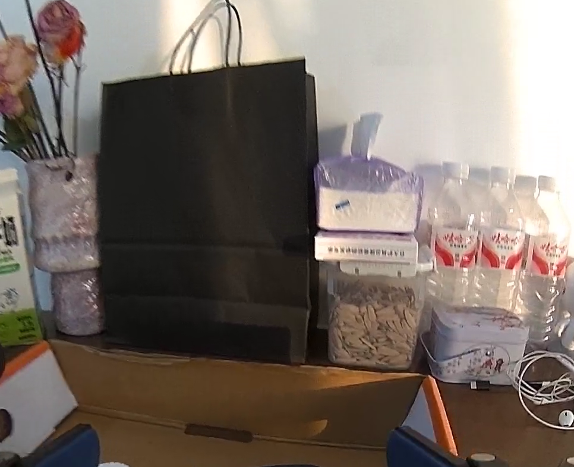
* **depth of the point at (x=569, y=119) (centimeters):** 49.0
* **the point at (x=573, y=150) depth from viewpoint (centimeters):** 49.5
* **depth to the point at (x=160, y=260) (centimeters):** 50.0
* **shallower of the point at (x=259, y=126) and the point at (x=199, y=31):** point at (x=259, y=126)
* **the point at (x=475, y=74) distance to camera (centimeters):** 50.6
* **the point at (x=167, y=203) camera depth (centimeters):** 49.0
